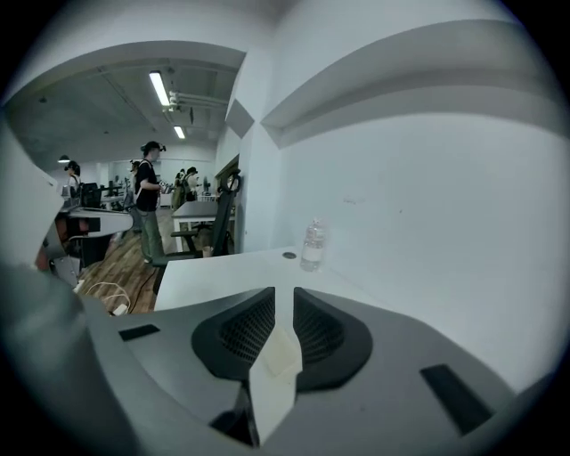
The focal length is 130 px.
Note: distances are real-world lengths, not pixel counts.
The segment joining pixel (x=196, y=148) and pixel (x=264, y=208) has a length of 4692 millimeters.
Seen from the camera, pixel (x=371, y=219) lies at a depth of 361 millimeters.
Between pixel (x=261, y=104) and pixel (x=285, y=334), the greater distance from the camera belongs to pixel (x=261, y=104).
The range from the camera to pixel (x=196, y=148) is 3646 millimeters.
